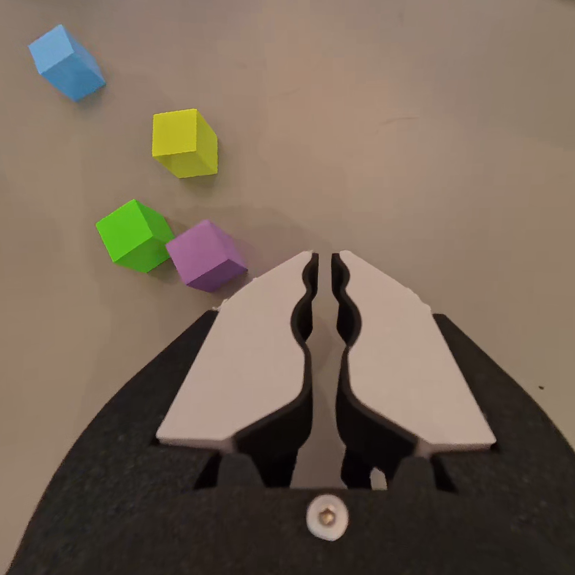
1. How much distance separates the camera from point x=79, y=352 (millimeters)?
~213 millimeters.
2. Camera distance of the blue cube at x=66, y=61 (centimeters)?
~21.9 centimeters.
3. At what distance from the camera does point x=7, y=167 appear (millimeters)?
~249 millimeters.
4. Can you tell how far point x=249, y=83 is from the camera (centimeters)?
~21.2 centimeters.
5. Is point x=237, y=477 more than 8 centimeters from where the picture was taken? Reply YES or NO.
NO.
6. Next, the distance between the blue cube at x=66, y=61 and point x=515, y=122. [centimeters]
~26.1 centimeters.
